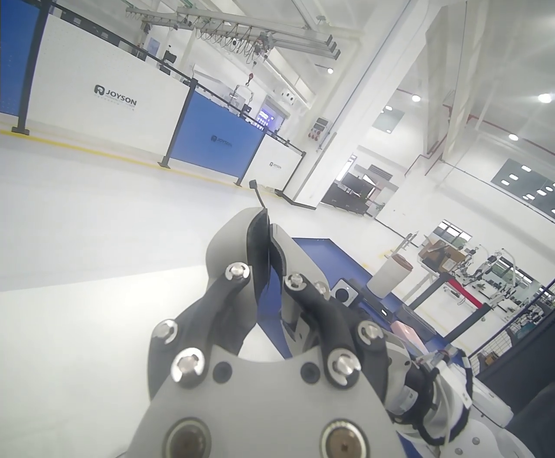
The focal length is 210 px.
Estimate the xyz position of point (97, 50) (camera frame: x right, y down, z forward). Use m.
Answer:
(-1.629, -1.689, 1.773)

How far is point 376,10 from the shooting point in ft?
11.507

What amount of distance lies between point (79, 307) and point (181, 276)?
8.31 inches

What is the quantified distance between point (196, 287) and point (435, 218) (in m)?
8.730

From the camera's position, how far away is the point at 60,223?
122.6 cm

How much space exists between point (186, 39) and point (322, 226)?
6760mm

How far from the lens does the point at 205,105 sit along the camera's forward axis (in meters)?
2.716

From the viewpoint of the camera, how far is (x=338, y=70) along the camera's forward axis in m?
4.002

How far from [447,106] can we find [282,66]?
5.314 metres

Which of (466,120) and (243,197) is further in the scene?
(466,120)

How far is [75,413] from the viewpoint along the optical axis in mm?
234

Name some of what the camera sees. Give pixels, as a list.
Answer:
- black zip tie (259,196)

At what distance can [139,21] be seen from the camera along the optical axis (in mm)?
5325

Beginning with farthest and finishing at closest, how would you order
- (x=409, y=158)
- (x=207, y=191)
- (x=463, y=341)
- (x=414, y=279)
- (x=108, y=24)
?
(x=409, y=158)
(x=108, y=24)
(x=414, y=279)
(x=463, y=341)
(x=207, y=191)

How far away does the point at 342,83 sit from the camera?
4014 millimetres

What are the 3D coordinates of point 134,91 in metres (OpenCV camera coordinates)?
(-1.488, -1.511, 2.173)

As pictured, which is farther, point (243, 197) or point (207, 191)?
point (243, 197)

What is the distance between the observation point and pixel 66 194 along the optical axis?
4.803 ft
